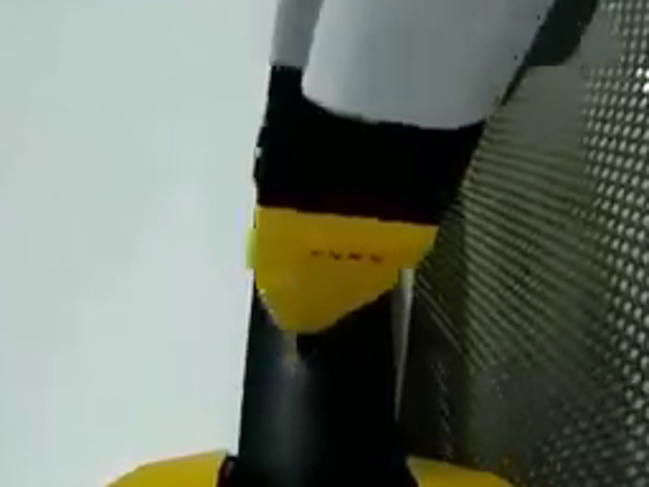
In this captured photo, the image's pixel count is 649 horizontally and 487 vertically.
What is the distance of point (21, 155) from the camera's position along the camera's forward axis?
8.52 inches

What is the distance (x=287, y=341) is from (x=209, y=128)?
12.0 centimetres

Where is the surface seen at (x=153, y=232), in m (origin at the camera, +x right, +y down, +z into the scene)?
(-0.060, -0.003, 0.183)

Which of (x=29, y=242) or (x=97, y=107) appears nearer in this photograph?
(x=29, y=242)

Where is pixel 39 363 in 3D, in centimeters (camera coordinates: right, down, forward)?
(-9.3, 4.2, 15.6)

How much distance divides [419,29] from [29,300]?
0.569 ft

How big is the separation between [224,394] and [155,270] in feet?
0.169

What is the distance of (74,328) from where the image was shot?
16.3 centimetres

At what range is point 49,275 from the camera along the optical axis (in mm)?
177

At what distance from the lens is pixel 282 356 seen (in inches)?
4.69

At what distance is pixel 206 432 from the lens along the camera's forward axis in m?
0.141

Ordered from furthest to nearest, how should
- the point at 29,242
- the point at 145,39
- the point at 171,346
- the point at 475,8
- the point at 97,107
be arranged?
the point at 145,39 > the point at 97,107 > the point at 29,242 > the point at 171,346 > the point at 475,8

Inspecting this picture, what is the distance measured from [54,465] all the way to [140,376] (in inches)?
1.57

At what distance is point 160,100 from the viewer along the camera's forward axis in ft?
0.740

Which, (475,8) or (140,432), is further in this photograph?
(140,432)

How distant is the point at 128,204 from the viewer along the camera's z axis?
0.192 m

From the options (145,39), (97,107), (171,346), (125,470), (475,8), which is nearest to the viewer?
(475,8)

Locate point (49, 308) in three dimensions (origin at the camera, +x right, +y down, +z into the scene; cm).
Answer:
(-9.5, 2.4, 16.8)

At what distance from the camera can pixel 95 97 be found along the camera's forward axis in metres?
0.234

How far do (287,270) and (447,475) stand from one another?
0.170ft

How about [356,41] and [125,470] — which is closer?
[356,41]

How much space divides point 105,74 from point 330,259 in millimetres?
215

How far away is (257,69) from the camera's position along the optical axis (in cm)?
23.1
